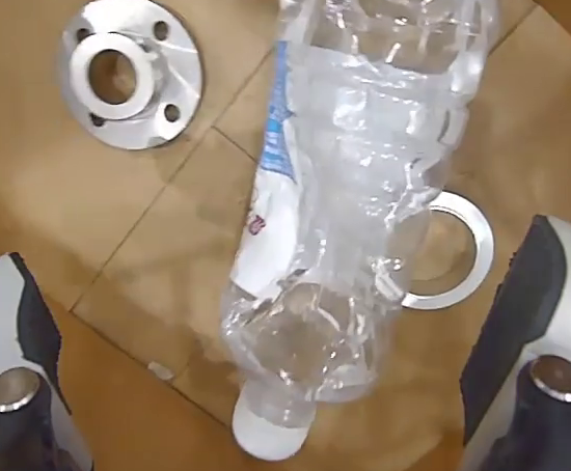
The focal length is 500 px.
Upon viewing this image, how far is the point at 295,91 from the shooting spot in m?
0.158

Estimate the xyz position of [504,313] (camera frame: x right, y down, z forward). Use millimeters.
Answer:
(40, 15, 92)

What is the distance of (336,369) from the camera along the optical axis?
17.9cm

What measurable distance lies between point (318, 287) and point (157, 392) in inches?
4.42

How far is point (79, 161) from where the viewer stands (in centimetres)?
21.2

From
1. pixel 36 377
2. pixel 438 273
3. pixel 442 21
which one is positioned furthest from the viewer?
pixel 438 273

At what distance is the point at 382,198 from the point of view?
0.529 ft

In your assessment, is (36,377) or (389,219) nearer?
(36,377)

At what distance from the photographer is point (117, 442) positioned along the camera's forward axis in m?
0.207

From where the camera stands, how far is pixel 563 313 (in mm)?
79

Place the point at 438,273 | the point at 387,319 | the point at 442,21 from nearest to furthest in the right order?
the point at 442,21 → the point at 387,319 → the point at 438,273

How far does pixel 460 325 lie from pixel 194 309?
119 mm

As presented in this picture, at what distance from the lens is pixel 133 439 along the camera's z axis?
21.2cm

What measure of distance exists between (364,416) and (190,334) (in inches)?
3.55

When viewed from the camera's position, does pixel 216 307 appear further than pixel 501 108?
Yes

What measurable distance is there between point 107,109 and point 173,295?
8.8 centimetres

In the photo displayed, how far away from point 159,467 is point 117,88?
15.3 centimetres

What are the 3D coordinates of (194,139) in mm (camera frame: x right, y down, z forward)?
(-38, -37, 205)

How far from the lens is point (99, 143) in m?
0.209

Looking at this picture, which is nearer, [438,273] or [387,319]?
[387,319]

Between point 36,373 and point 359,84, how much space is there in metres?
0.114

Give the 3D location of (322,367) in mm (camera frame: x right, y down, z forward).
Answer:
(12, 48, 178)

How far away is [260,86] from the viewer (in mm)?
195
